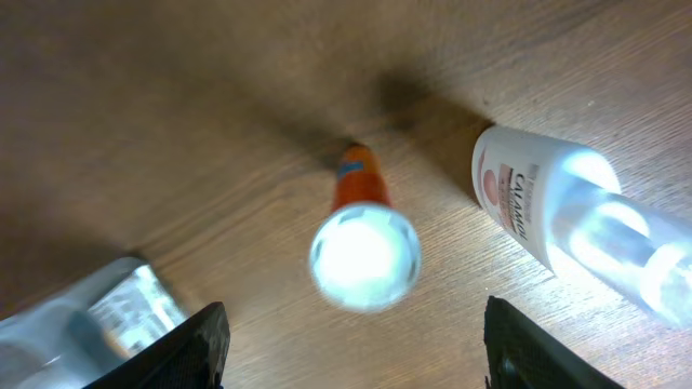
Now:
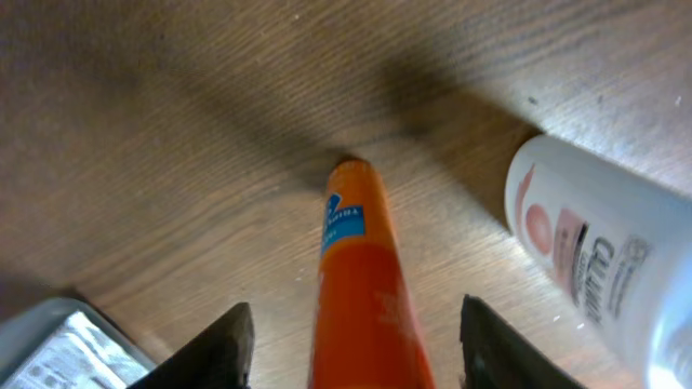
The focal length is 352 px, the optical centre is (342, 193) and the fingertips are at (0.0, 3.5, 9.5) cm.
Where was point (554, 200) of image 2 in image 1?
[496, 161]
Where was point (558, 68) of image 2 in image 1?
[501, 80]
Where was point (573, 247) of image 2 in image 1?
[507, 189]
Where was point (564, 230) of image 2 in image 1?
[502, 179]
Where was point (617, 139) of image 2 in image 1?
[552, 132]
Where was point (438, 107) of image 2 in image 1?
[418, 108]
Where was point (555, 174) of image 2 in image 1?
[497, 144]
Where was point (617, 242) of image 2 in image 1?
[525, 171]
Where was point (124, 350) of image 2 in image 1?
[173, 303]
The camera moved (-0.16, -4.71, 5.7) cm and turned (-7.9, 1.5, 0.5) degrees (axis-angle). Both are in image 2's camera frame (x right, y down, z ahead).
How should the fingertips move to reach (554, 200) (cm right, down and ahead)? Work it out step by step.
Same point in image 1: (496, 161)
Lens distortion: small
With the camera's turn undone = (496, 161) rotated by (7.9, -1.5, -0.5) degrees = (488, 110)
Disparity in y = 110 - 200 = -90 px
Pixels from centre = 110 - 193 = -83 px
Depth = (focal length × move down - pixels from centre × move ahead) / disparity = (352 × (-4.71) - (-83) × 5.7) / (-90) = (-1657.92 - (-473.1)) / (-90) = -1184.82 / (-90) = 13.2 cm
Right of the camera = (x - centre x) × depth / focal length = (554 - 342) × 13.2 / 352 = 7.9 cm
Down from the camera = (y - centre y) × depth / focal length = (200 - 193) × 13.2 / 352 = 0.3 cm
From the fingertips = (right, down, depth) - fingertips = (7.9, 0.3, 13.2) - (0.0, 3.5, 9.5) = (7.9, -3.2, 3.7) cm
Between the fingers? no
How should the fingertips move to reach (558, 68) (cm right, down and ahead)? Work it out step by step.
Same point in image 1: (501, 80)
Lens distortion: small
With the camera's turn undone = (501, 80) rotated by (7.9, -1.5, -0.5) degrees = (497, 24)
Disparity in x = 497 - 558 = -61 px
Pixels from centre = 497 - 342 = 155 px
Depth = (focal length × move right - pixels from centre × move ahead) / disparity = (352 × (-0.16) - 155 × 5.7) / (-61) = (-56.32 - 883.5) / (-61) = -939.82 / (-61) = 15.4 cm
Right of the camera ≈ 9.6 cm
Down from the camera ≈ -5.5 cm
From the fingertips = (right, down, depth) - fingertips = (9.6, -5.5, 15.4) - (0.0, 3.5, 9.5) = (9.6, -9.0, 5.9) cm
Between the fingers? no
